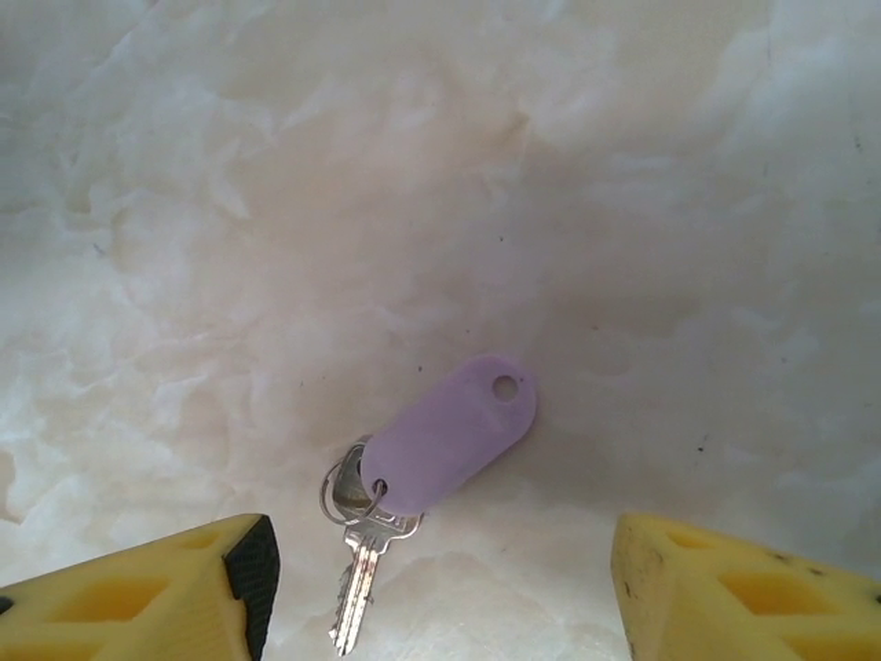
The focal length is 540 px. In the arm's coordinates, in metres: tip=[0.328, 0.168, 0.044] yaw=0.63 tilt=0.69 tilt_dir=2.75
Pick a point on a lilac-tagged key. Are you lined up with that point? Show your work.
Lilac-tagged key: at (478, 412)
Where the gripper would land if lowered straight down: (502, 505)
Error right in the picture ≈ -0.005 m
Error up in the picture ≈ 0.021 m
Picture right, in the arm's axes = (cos(yaw), sin(yaw)) = (cos(0.63), sin(0.63)) = (0.808, 0.589)
Picture up, in the arm's axes = (-sin(yaw), cos(yaw)) = (-0.589, 0.808)
Move = error right × picture right + error up × picture up = -0.005 × (0.808, 0.589) + 0.021 × (-0.589, 0.808) = (-0.016, 0.014) m
New position = tip + move = (0.328, 0.168) + (-0.016, 0.014) = (0.312, 0.182) m
Distance to move = √((-0.016)² + 0.014²) = 0.021 m
Lined up (within 0.02 m)? 0.021 ≥ 0.02, so no
